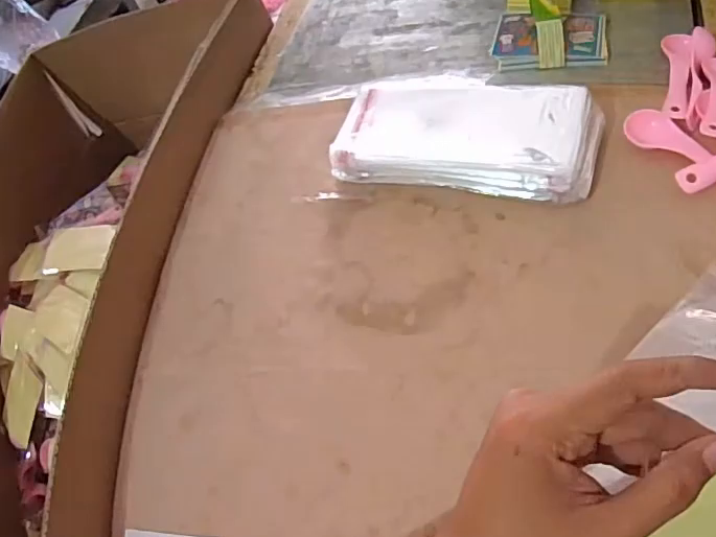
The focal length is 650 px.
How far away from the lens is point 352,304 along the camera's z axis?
17.46 inches

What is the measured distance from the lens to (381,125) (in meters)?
0.480

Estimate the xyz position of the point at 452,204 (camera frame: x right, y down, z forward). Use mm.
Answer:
(67, -46, 459)

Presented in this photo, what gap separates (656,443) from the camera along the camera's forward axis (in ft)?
0.751

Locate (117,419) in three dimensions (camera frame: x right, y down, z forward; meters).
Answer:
(-0.194, 0.104, 0.467)

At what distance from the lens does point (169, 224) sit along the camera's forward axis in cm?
54.2

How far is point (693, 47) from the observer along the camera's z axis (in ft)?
1.504

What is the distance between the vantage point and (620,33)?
51.4 cm

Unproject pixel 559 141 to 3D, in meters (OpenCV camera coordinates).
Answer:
(0.132, -0.088, 0.417)

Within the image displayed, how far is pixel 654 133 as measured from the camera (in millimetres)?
424

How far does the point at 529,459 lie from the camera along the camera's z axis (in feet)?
0.728

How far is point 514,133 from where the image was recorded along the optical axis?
0.432 meters
